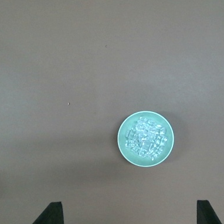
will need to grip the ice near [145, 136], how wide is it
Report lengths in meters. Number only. 0.096
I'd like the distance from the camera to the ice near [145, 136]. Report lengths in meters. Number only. 0.569
